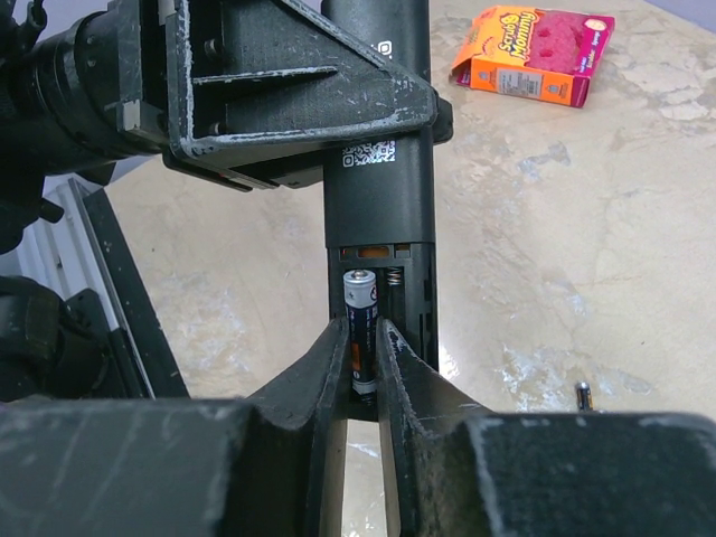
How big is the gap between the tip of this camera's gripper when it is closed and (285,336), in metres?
0.30

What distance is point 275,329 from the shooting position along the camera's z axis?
17.33 inches

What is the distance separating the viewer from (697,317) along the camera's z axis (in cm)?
36.5

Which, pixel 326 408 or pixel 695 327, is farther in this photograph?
pixel 695 327

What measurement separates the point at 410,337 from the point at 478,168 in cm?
38.0

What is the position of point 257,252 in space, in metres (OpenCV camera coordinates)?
(-0.121, -0.026, 0.488)

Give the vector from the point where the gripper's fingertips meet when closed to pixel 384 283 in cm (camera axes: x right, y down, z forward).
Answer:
(0.7, -1.5, -0.4)

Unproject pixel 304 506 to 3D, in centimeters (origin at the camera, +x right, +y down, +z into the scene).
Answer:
(-0.9, 3.4, 6.3)

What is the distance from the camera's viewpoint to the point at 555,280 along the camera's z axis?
405mm

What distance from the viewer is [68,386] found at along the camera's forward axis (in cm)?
40.6

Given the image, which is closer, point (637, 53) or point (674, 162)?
point (674, 162)

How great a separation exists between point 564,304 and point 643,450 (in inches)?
15.48

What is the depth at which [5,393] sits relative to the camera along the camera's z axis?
0.35m

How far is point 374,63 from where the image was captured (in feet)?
0.45

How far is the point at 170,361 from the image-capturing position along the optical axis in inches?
17.81

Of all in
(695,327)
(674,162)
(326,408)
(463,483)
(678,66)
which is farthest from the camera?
(678,66)

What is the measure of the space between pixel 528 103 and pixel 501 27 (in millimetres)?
96

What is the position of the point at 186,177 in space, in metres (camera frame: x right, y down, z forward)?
(-0.233, -0.126, 0.565)

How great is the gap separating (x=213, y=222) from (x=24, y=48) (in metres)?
0.35

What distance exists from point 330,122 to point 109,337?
0.44 metres

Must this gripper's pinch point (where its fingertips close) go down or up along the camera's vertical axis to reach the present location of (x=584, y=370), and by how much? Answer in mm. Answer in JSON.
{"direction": "down", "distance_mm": 62}

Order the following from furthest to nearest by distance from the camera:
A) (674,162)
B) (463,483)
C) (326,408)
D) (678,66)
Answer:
1. (678,66)
2. (674,162)
3. (326,408)
4. (463,483)

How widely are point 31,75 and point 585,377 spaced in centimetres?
40.3

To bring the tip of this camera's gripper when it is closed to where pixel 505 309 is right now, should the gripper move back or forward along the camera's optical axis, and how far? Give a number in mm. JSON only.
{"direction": "forward", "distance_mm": 252}

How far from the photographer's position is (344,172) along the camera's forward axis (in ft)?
0.48

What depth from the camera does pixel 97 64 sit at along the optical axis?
0.17 m

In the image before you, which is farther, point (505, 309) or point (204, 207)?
point (204, 207)
